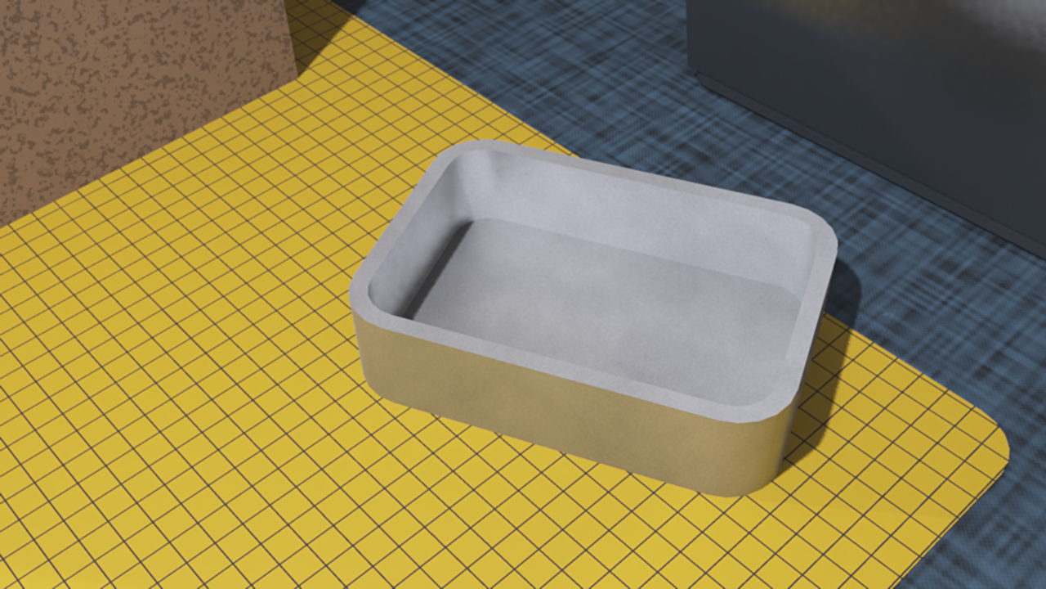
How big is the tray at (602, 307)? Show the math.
Real size ~ 13.6 cm
Endpoints: (376, 243), (809, 366)
Apparent size = sqrt((809 - 376)**2 + (366 - 243)**2) = 450 px
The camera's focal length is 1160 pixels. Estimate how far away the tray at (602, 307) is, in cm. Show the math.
Distance = focal length * real size / apparent size = 1160 * 13.6 / 450 = 35.1 cm
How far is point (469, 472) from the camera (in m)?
0.341
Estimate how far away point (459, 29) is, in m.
0.513
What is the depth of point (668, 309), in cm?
38.2
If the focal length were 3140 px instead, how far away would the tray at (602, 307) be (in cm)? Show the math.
Distance = focal length * real size / apparent size = 3140 * 13.6 / 450 = 94.9 cm
